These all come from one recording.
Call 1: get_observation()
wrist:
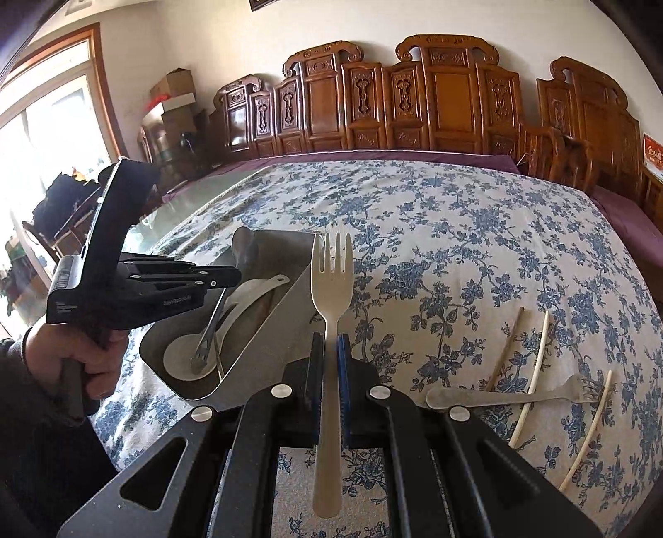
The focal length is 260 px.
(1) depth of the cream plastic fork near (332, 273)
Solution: Its depth is about 15.2 cm.
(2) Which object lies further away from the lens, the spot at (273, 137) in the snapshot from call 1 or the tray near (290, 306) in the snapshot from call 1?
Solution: Farther: the spot at (273, 137) in the snapshot from call 1
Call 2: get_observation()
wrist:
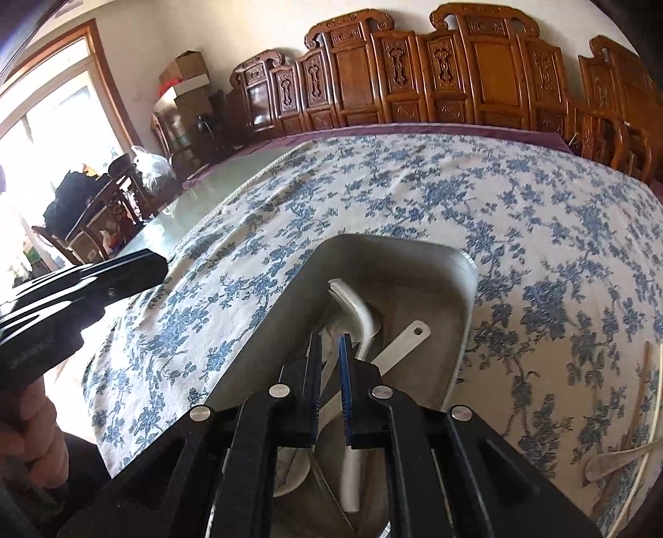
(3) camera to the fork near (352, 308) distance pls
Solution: 19.4 cm, roughly.
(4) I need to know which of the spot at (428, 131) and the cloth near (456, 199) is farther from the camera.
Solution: The spot at (428, 131) lies farther out.
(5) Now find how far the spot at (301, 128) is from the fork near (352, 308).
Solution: It comes to 149.2 cm.
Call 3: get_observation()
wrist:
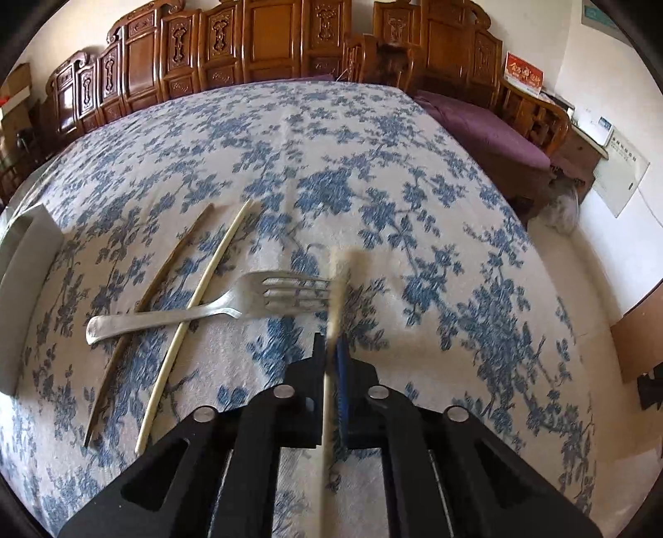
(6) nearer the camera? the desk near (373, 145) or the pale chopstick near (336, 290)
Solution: The pale chopstick is closer.
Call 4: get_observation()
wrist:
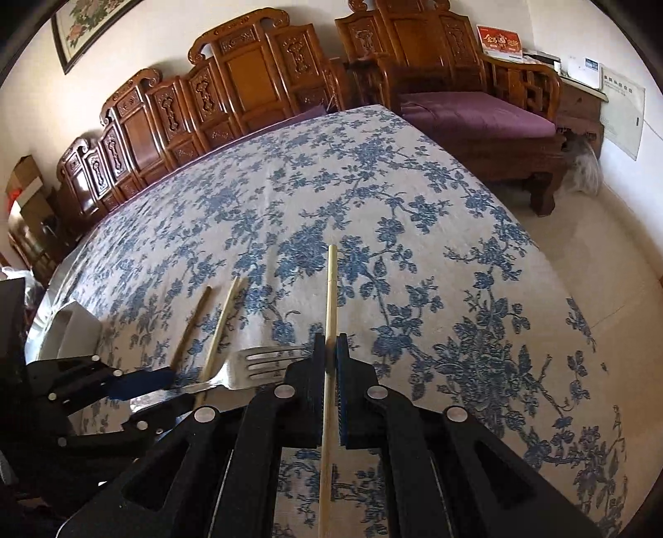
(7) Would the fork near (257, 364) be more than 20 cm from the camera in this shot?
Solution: no
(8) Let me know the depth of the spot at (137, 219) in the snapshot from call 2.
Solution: 120.8 cm.
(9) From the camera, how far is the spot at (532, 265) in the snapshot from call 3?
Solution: Looks like 17.5 cm.
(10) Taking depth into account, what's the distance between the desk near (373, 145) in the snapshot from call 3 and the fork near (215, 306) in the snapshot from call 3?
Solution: The distance is about 24.1 cm.
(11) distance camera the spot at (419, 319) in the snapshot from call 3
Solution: Roughly 14.3 cm.
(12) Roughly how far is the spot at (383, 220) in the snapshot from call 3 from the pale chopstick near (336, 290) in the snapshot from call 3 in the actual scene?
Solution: Estimated: 7.5 cm.
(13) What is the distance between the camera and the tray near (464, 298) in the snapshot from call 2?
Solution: 17.0 cm or so.
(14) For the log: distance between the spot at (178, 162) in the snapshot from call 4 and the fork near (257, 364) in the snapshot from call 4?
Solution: Around 138.5 cm.
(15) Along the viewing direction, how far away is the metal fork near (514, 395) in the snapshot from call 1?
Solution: About 14.7 cm.
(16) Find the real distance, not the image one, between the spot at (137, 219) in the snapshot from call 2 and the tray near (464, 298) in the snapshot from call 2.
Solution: I'd say 169.0 cm.
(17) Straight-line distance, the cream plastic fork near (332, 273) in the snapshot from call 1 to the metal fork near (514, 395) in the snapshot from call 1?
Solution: roughly 17.3 cm
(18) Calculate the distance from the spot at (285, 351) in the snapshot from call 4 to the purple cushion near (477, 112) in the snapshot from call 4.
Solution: Somewhere around 88.3 cm.
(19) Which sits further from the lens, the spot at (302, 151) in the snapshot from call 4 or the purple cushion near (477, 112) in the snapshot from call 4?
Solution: The purple cushion near (477, 112) in the snapshot from call 4 is deeper.
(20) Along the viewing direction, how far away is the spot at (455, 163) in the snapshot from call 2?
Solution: Close to 36.2 cm.
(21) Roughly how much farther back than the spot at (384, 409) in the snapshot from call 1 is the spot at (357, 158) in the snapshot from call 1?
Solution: 99.0 cm, approximately.
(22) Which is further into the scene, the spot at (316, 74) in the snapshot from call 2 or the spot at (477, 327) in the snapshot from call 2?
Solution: The spot at (316, 74) in the snapshot from call 2, it's more distant.
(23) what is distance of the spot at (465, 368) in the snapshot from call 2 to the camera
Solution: The spot at (465, 368) in the snapshot from call 2 sits about 15.3 cm away.
